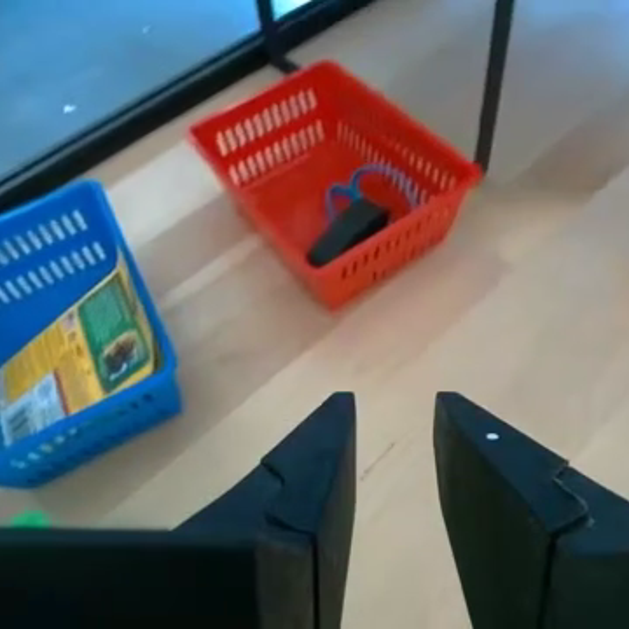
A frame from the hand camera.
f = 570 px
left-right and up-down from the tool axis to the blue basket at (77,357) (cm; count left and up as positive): [14.7, -6.2]
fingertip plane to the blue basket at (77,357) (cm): 17.0
